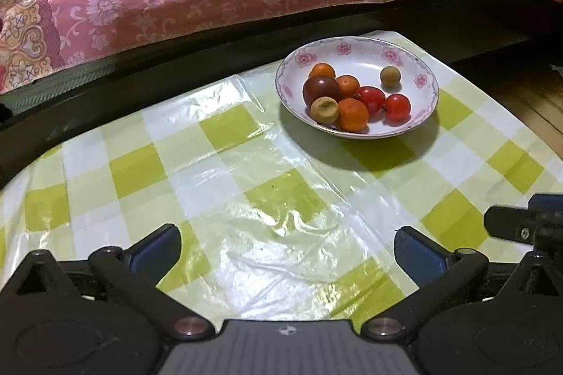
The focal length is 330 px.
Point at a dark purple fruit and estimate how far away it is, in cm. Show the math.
Pixel: (317, 87)
Opposite edges: (302, 93), (338, 85)
Apparent size = √((338 - 302)² + (93 - 85)²) = 37 px
True size ≈ 3.8 cm
Depth = focal length × true size / apparent size = 330 × 3.8 / 37 = 33.9 cm
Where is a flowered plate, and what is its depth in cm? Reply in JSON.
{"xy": [361, 57], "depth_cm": 40.7}
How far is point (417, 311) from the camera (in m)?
0.063
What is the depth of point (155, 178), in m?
0.308
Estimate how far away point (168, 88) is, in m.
0.383
